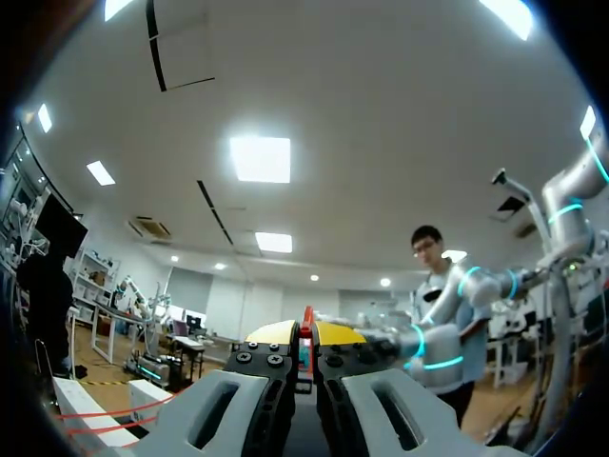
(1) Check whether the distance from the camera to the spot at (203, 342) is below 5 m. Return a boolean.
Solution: True
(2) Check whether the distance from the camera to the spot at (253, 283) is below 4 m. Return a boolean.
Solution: False
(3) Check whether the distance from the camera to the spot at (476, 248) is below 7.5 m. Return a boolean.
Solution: True
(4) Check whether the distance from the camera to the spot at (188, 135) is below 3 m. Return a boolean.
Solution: True
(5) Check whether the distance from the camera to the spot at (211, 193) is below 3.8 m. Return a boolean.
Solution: True
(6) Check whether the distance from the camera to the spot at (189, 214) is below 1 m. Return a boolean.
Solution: False
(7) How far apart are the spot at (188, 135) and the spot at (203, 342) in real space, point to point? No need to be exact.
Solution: Taking depth into account, the spot at (188, 135) and the spot at (203, 342) are 2.5 m apart.
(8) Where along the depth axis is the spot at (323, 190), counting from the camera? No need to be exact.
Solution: The z-distance from the camera to the spot at (323, 190) is 2.3 m.
